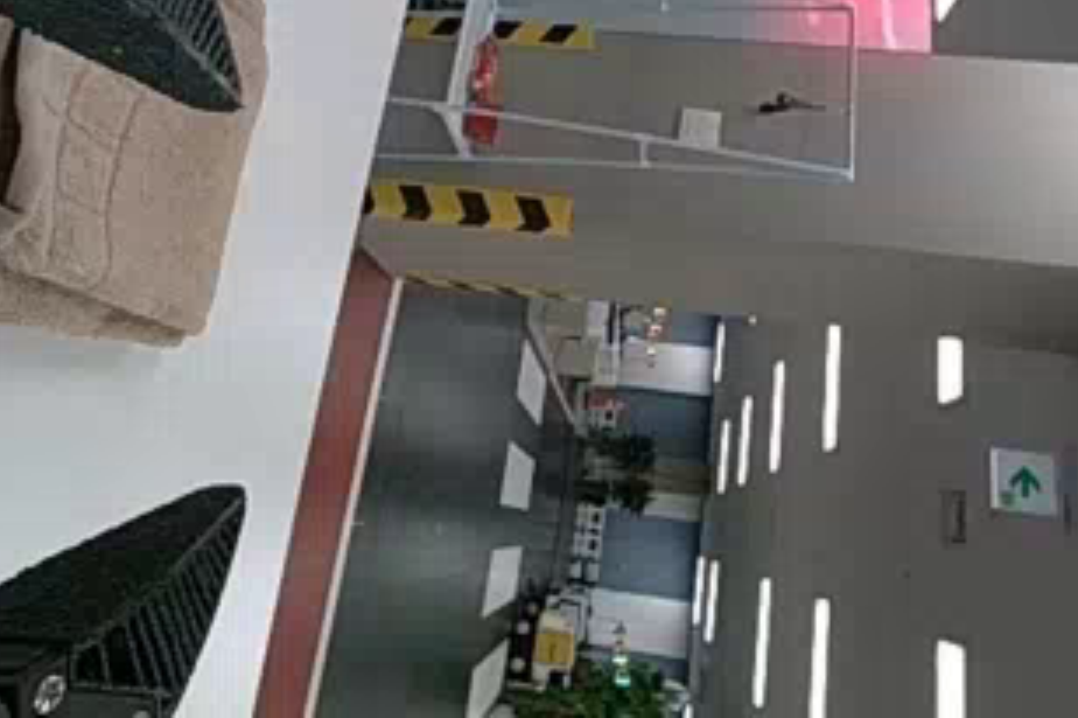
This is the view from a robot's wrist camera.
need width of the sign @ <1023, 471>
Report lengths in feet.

0.7ft.

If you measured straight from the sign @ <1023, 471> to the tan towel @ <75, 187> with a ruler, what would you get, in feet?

10.9ft.

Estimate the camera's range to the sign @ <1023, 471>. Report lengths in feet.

9.3ft.

